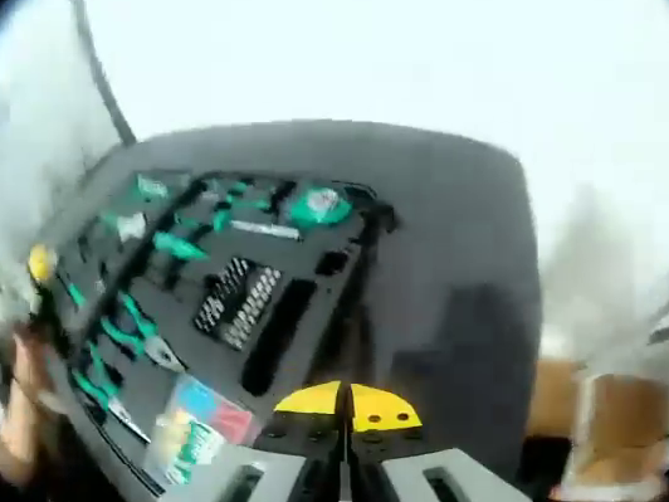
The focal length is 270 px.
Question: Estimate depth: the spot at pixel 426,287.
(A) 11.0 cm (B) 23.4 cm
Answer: B

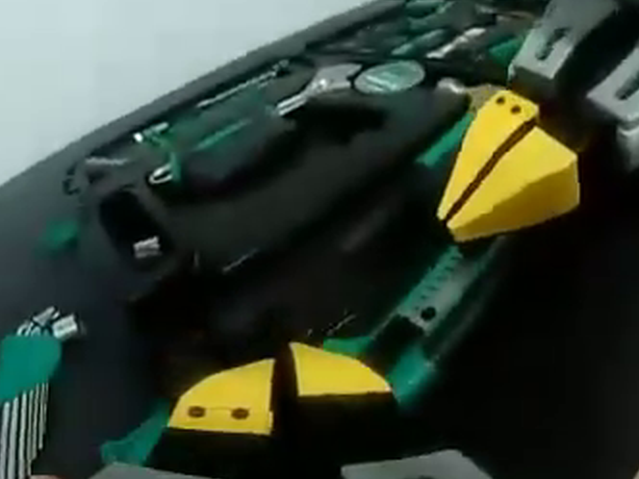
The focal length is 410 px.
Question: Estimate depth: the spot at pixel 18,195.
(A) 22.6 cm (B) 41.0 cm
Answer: B

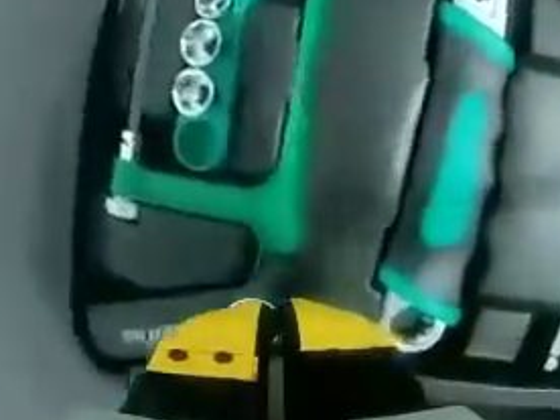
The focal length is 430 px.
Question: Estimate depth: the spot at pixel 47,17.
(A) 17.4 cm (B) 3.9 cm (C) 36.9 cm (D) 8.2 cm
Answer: A

